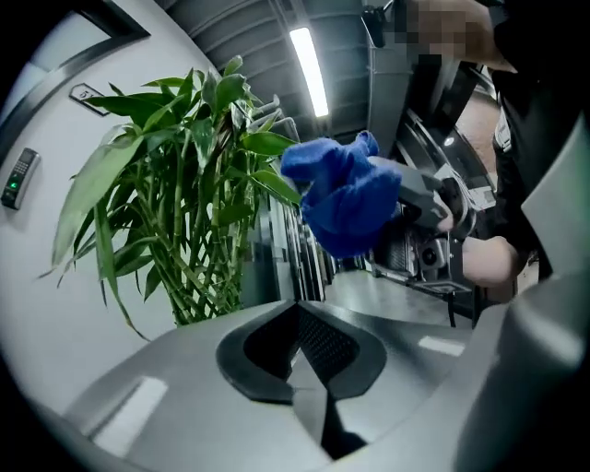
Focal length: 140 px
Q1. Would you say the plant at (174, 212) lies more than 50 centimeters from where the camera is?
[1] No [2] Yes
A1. [1] No

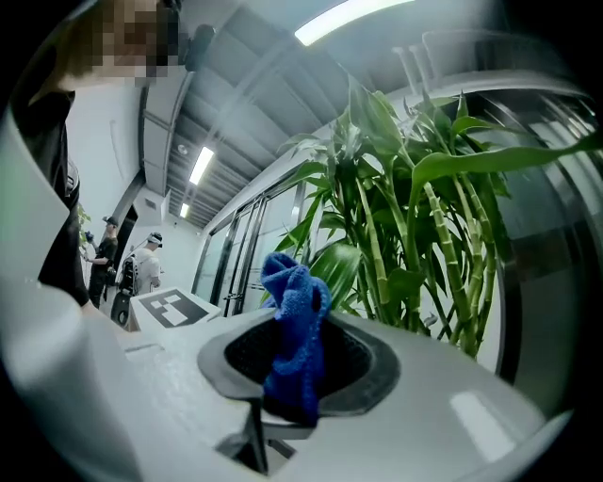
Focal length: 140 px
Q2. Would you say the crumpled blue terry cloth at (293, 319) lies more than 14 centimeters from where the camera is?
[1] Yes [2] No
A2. [2] No

